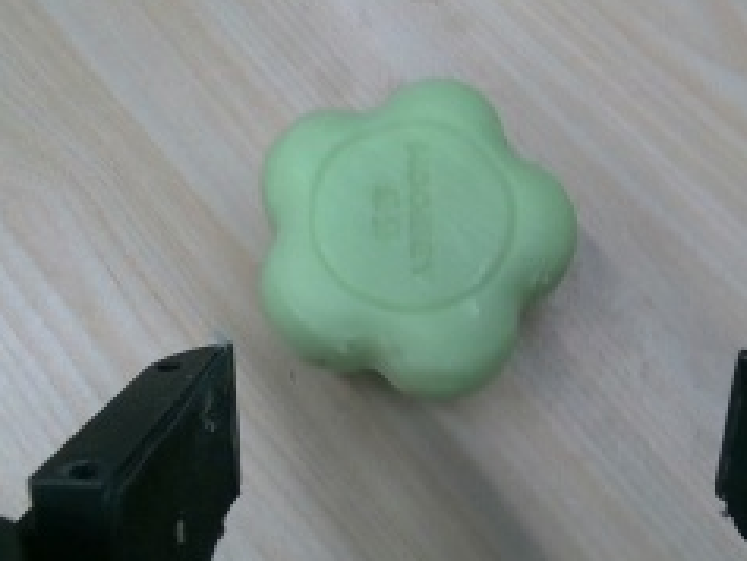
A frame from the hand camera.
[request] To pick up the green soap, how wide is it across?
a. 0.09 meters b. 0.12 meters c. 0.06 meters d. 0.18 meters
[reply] c.
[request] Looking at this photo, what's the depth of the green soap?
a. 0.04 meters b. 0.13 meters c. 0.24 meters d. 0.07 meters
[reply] b.
